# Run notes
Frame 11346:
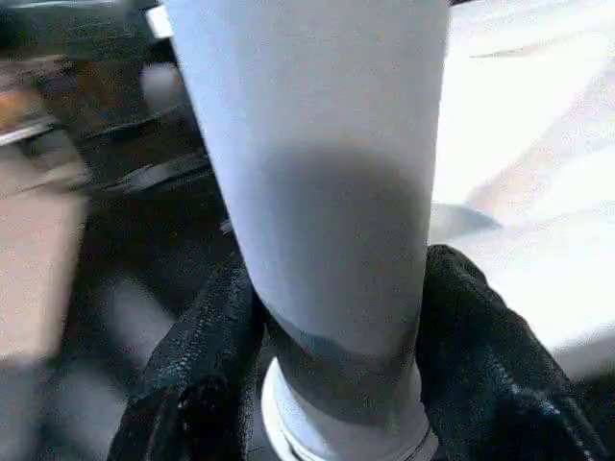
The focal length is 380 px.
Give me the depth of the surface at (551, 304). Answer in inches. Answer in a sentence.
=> The depth is 6.8 inches.
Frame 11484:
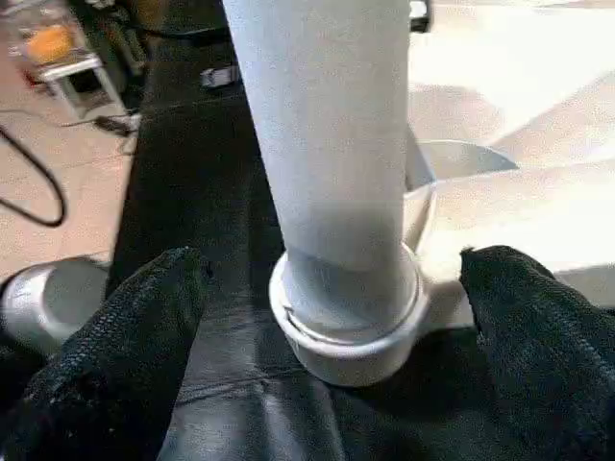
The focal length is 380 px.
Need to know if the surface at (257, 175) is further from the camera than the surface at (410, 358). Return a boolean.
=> true
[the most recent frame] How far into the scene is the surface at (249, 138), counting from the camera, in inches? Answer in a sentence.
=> I'd say 12.9 inches.
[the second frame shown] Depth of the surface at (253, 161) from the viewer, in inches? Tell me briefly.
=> Approximately 12.1 inches.
